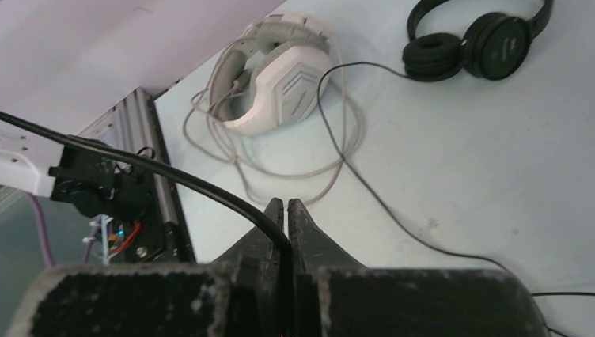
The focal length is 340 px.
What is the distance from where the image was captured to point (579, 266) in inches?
11.26

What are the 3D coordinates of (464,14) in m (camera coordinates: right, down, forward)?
(0.222, -0.205, 0.453)

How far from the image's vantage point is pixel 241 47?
1.796 ft

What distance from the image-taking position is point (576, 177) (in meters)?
0.316

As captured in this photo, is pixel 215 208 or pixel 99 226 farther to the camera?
pixel 99 226

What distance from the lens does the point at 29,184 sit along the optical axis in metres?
0.401

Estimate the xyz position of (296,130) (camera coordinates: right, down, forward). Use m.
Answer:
(-0.002, -0.054, 0.482)

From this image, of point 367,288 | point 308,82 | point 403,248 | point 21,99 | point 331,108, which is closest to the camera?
point 367,288

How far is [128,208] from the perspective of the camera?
0.491m

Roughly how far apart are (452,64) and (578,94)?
124 mm

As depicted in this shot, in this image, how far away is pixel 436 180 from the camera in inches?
14.45

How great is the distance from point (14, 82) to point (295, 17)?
55.7cm

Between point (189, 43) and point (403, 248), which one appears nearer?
point (403, 248)

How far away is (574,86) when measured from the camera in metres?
0.352

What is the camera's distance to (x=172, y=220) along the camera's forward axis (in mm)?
503

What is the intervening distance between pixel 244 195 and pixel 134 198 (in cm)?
17.1

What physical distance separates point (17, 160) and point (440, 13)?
22.55 inches

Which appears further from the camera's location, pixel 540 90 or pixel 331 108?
pixel 331 108

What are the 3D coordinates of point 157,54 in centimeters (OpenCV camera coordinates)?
(-28.9, -23.7, 69.0)

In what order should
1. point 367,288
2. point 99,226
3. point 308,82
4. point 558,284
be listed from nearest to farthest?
1. point 367,288
2. point 558,284
3. point 308,82
4. point 99,226

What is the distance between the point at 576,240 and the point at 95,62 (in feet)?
2.551

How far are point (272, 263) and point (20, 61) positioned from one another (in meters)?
0.751

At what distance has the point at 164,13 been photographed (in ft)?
2.097
